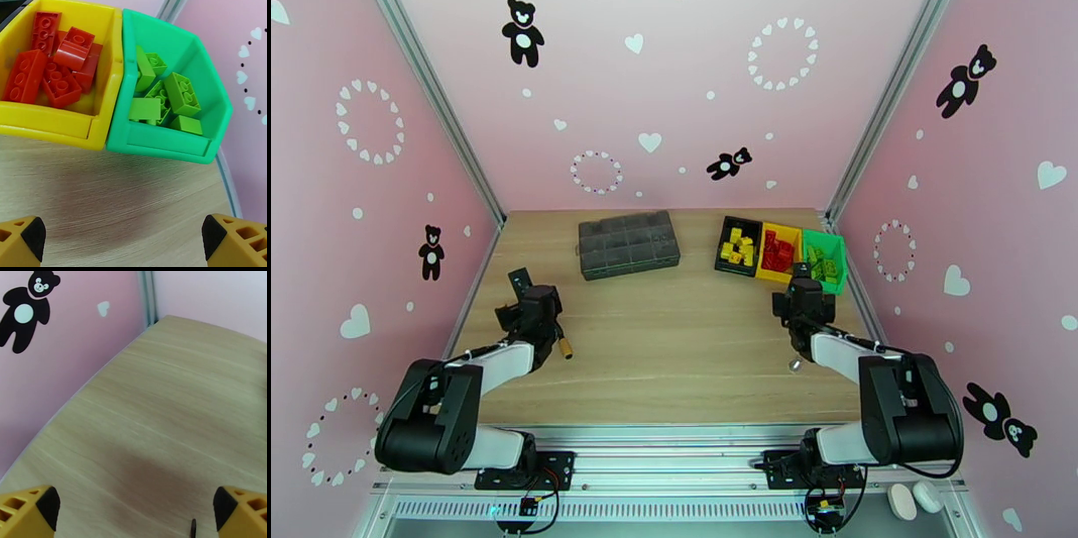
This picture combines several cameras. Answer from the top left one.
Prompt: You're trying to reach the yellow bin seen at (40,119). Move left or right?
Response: left

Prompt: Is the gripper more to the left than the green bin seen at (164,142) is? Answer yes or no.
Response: yes

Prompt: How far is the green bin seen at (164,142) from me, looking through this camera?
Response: 16.8 cm

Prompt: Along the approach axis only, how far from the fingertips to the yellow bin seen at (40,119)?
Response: 7.4 cm

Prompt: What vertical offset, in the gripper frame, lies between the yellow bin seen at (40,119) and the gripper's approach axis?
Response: up 3.3 cm

